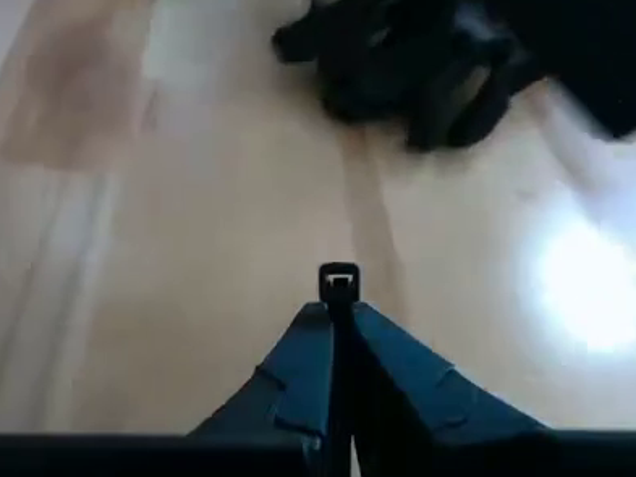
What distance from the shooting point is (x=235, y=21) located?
239mm

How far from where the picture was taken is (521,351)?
6.65 inches

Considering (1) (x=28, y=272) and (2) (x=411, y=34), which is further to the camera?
(2) (x=411, y=34)

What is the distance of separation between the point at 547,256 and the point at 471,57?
0.280 ft

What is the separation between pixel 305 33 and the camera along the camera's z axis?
0.210m

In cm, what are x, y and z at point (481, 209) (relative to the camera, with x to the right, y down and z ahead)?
(6.4, -1.1, 20.7)

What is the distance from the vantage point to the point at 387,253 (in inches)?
7.03

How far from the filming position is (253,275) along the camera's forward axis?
0.518 feet

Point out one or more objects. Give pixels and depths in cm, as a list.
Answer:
- ziptie (339,280): 10.5 cm

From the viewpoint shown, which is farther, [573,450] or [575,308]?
[575,308]

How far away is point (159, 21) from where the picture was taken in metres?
0.223

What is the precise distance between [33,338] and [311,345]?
0.083 metres

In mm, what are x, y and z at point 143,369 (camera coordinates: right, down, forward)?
(-44, 33, 131)

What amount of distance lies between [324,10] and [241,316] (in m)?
0.129

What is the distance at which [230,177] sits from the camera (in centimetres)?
18.0

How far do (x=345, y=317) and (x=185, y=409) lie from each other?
56mm

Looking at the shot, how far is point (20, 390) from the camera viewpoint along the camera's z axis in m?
0.120
